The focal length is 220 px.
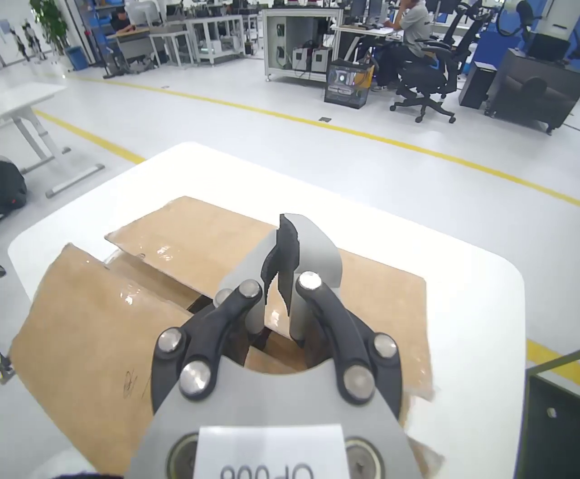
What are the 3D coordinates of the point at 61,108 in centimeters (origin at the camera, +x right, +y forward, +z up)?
(-310.7, 290.1, 178.7)

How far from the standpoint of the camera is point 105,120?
8.048 ft

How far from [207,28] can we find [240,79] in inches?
59.70

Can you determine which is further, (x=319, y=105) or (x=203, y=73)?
(x=203, y=73)

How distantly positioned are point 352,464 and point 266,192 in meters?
0.55

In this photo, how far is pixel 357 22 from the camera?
2.38m

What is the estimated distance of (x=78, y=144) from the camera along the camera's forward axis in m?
2.10

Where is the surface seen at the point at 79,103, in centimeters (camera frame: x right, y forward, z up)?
(-287.2, 296.9, 187.8)

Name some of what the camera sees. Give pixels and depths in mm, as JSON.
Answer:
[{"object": "white tag", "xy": [271, 452], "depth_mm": 44}]

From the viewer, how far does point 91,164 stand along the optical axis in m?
1.82

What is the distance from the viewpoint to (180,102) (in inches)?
107.16

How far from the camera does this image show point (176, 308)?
0.19 metres

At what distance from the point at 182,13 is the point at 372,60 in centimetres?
357.0

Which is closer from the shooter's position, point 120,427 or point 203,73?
point 120,427

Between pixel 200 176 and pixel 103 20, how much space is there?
17.805 ft

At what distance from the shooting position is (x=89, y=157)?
1.91 meters

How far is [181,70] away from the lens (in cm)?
383.3
